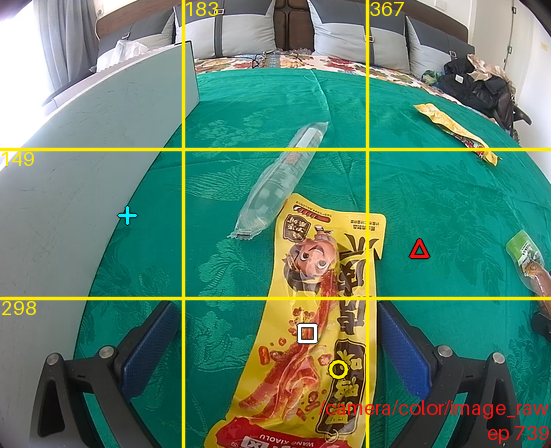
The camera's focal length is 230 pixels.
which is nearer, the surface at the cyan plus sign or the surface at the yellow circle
the surface at the yellow circle
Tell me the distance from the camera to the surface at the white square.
95 mm
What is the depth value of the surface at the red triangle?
132 mm
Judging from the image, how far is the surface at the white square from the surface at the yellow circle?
23 mm
